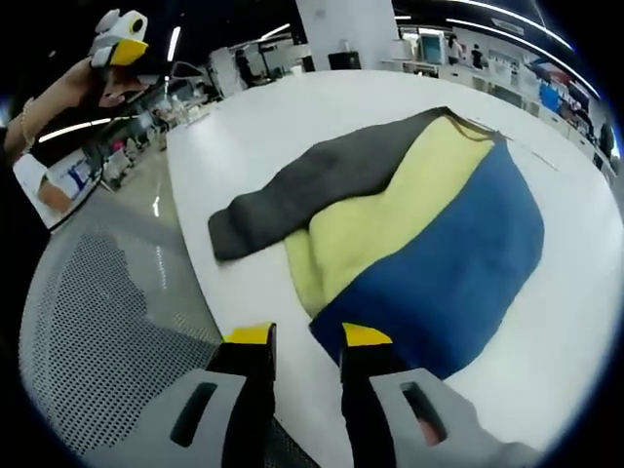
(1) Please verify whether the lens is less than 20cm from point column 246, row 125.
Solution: No.
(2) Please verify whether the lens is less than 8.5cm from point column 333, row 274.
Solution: No.
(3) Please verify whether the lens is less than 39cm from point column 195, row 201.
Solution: Yes.
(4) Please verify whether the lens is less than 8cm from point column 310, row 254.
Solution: No.
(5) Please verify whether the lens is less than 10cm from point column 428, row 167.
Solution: No.
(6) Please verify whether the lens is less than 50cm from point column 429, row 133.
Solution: Yes.
